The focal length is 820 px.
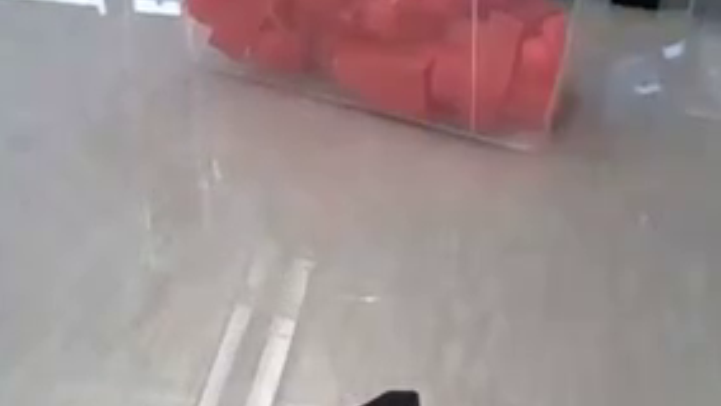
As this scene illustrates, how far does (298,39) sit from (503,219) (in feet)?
0.505

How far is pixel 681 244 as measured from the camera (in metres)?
0.365

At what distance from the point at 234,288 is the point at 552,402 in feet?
0.442

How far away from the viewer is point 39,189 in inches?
15.51

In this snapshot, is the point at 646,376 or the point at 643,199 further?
the point at 643,199

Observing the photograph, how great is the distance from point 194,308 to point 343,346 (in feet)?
0.201

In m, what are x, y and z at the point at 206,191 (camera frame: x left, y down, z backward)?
(0.068, -0.004, -0.395)

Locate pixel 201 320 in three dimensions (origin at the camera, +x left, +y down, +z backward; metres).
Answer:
(0.059, 0.046, -0.325)

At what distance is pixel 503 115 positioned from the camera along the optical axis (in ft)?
1.408

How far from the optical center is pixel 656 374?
11.74 inches

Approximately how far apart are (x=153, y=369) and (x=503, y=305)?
0.443 ft

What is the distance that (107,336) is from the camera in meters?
0.319

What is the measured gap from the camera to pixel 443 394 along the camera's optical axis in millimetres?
293

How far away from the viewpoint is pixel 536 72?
418mm

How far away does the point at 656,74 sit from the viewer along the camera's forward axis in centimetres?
51.0

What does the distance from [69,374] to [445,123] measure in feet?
0.733

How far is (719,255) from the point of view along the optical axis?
1.181 ft

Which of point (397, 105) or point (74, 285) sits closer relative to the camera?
point (74, 285)

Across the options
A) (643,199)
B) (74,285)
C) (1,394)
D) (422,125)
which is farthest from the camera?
(422,125)

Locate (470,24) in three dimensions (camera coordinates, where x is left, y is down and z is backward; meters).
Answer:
(-0.056, -0.088, -0.414)

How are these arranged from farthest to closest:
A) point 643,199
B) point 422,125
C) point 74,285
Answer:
point 422,125
point 643,199
point 74,285

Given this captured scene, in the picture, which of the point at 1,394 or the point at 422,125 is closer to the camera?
the point at 1,394

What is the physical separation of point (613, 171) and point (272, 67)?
0.631ft
